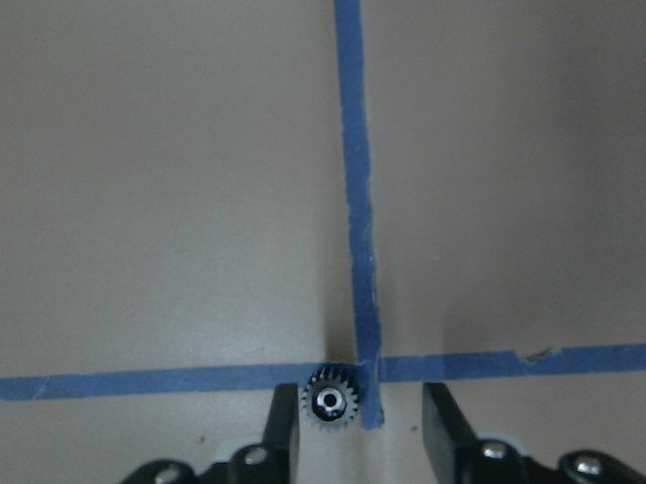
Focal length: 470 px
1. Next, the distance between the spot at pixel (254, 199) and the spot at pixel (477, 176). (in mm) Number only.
88
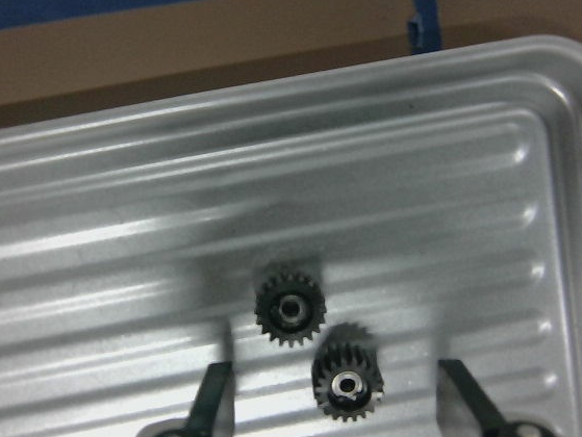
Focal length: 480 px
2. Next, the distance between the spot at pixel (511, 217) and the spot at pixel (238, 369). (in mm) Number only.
99
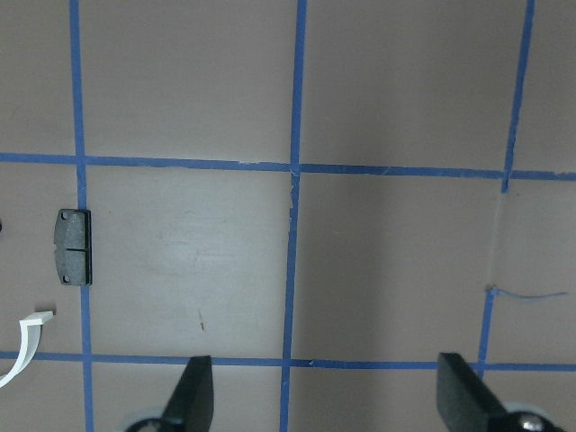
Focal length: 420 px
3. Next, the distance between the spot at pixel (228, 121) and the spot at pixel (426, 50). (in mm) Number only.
222
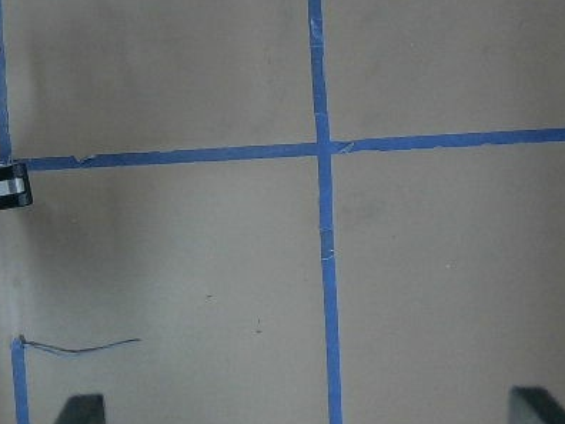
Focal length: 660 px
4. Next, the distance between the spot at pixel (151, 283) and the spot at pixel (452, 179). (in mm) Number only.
242
